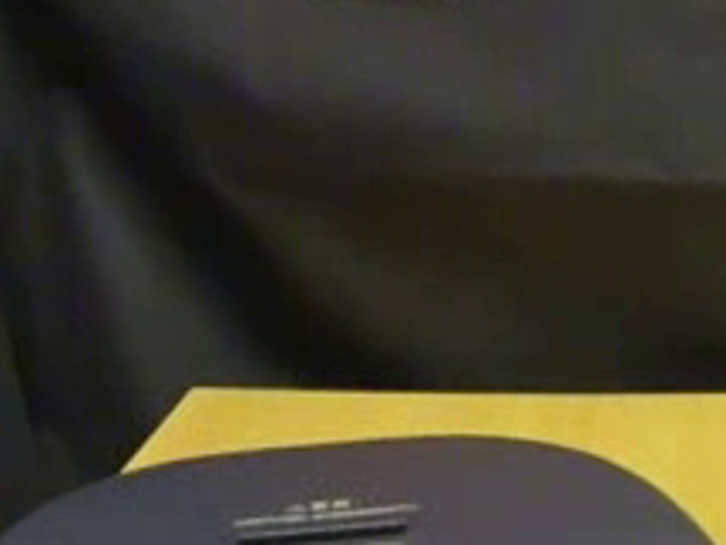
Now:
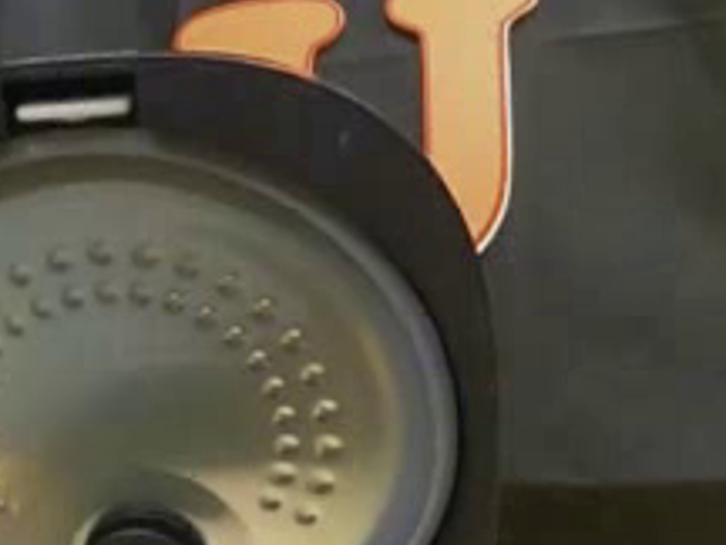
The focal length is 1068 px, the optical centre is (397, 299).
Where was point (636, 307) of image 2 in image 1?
[713, 1]
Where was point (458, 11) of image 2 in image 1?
out of view
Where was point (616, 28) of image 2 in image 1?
out of view
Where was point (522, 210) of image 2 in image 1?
out of view
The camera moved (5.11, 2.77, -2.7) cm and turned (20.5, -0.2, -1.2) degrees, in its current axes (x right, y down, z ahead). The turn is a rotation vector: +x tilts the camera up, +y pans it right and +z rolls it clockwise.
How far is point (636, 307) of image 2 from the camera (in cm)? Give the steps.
In image 1: (713, 1)
Lens distortion: too large to triangulate
Estimated depth: about 74.3 cm
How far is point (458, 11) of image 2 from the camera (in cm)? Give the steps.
In image 1: out of view, so can't triangulate
Estimated depth: about 82.1 cm
